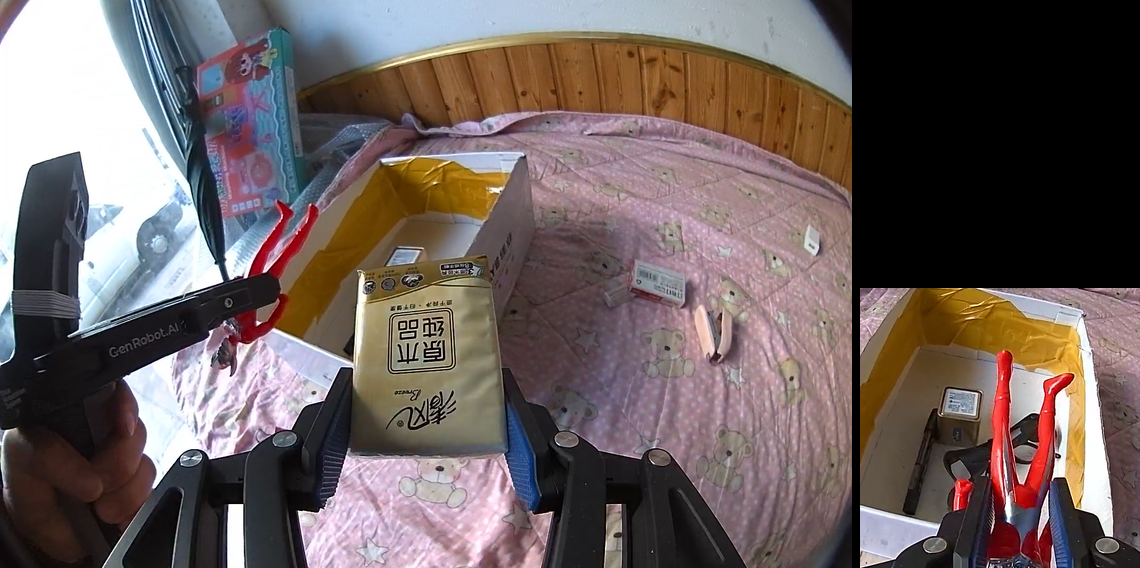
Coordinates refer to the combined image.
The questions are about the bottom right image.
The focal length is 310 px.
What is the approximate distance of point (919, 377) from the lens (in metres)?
0.419

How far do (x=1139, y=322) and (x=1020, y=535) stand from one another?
2.195 feet

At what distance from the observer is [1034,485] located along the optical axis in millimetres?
120

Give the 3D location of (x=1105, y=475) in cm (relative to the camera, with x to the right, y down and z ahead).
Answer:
(7.8, 3.6, 21.9)

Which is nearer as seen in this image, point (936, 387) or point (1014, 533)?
point (1014, 533)

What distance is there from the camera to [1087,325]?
22.49 inches

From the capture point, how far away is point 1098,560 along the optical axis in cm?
7.5

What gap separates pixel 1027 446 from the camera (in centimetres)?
37.1

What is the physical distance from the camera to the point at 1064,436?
376mm

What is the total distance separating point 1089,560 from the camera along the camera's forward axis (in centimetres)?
7.6

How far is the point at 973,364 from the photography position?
1.489 feet

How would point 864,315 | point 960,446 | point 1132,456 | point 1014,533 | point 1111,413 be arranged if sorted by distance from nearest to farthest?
point 1014,533
point 960,446
point 1132,456
point 1111,413
point 864,315

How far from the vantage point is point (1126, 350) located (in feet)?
1.826

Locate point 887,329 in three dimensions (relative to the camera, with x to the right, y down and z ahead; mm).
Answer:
(-127, -108, 318)

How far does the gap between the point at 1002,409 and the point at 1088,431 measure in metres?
0.166

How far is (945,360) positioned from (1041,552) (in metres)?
0.377

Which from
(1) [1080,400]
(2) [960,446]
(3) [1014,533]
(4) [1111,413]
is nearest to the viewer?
(3) [1014,533]

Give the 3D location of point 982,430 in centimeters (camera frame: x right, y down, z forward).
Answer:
(-2.1, 0.3, 38.5)

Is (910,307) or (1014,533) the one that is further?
(910,307)

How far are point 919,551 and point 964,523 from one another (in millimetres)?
18

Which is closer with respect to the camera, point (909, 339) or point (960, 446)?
point (960, 446)

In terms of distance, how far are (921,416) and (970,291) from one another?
0.170 m

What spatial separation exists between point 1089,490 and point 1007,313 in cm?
25.7
